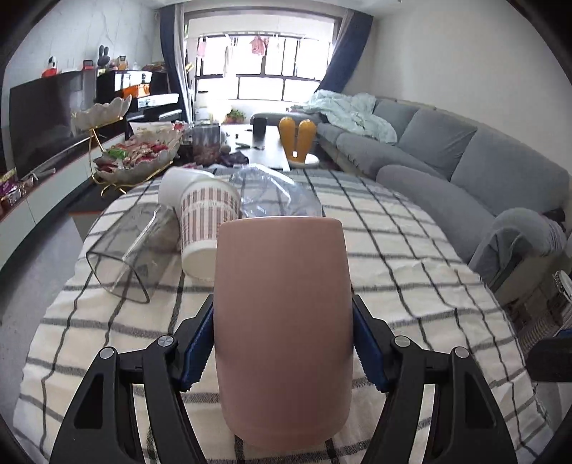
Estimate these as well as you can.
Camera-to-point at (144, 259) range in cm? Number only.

15.7

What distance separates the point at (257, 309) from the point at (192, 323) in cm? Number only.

3.3

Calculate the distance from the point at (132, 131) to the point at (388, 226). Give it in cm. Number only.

83.5

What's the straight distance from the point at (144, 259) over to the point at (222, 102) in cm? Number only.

472.9

